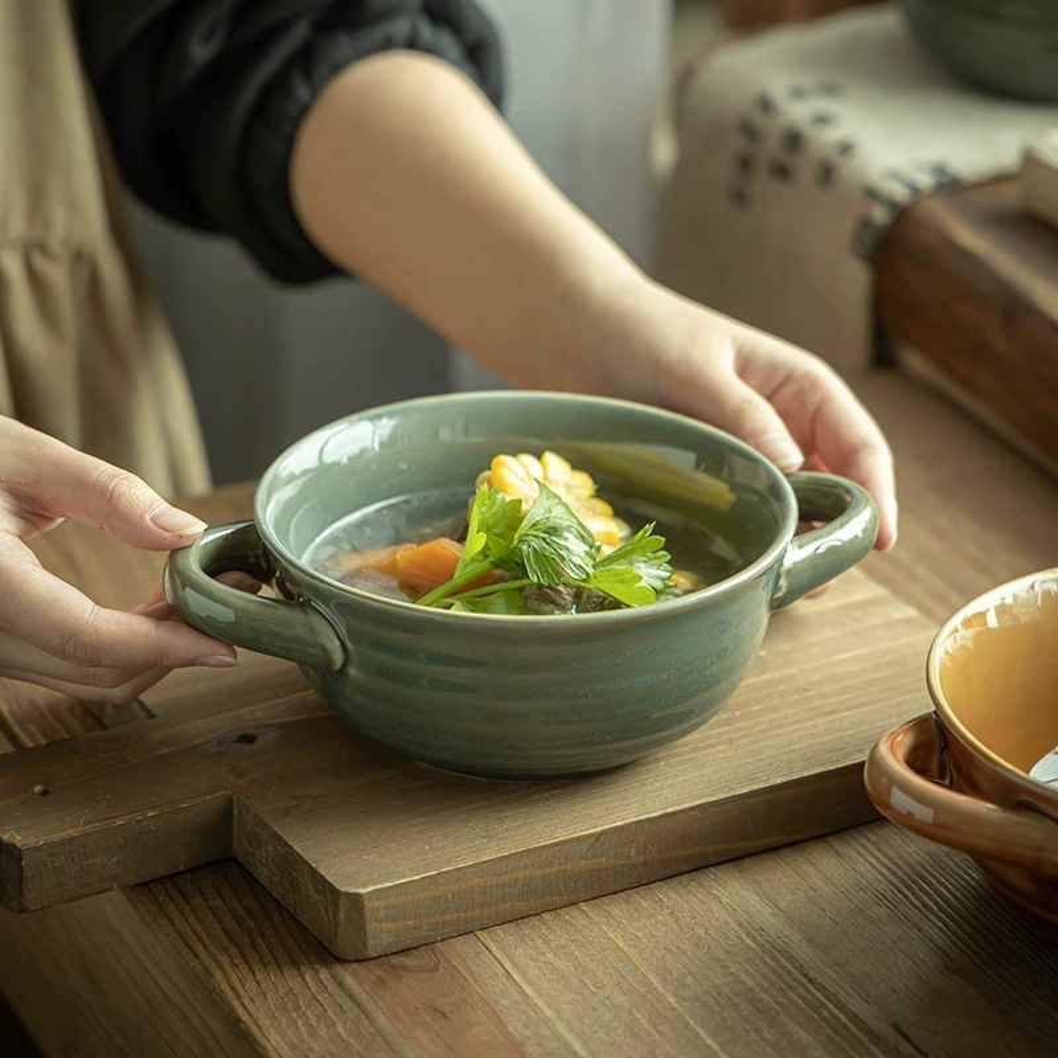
How much depth separates point x=151, y=516 from point x=624, y=279? No need to be exact. Tell me briefly.
by 0.19 m
Any idea how far the green herb garnish @ x=546, y=556 is from the green ceramic bowl @ x=520, y=656? No need to be exact. Tell me briefly.
0.04 m or so.
If I'm looking through this camera, how far away is the green herb garnish @ x=546, y=556? No need to be exact. Tell me briefly.
Close to 0.65 m.
Looking at this photo, would you say the green ceramic bowl @ x=520, y=656 is nearer to the camera than point x=628, y=495?
Yes
If I'm looking through this camera, how far away is point x=200, y=811? No need to be exact. Tell me briefly.
Maybe 0.66 m.
